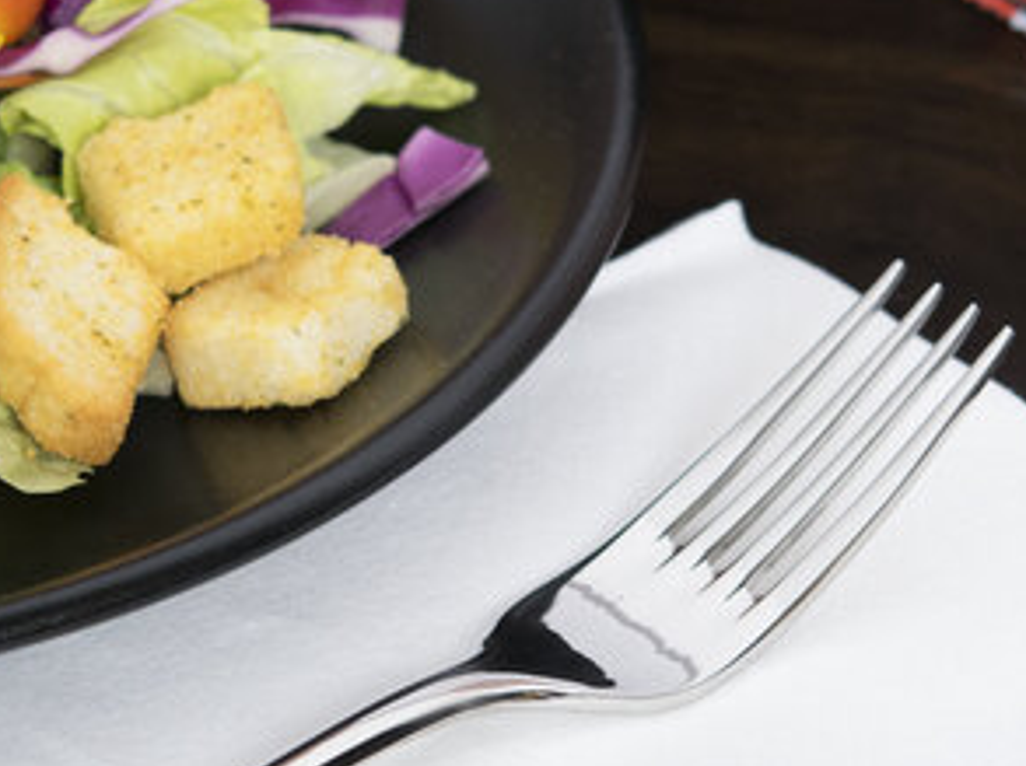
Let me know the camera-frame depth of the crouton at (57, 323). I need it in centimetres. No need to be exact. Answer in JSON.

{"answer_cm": 50}

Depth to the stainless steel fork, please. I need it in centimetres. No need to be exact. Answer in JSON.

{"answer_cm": 49}

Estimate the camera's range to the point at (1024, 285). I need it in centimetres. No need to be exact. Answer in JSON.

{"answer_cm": 58}

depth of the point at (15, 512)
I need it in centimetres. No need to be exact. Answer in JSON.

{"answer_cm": 50}

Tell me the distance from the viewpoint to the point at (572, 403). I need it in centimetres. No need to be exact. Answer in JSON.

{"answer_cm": 54}

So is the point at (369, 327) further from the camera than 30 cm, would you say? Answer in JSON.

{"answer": true}

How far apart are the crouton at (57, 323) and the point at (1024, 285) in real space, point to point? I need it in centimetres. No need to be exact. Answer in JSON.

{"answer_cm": 15}

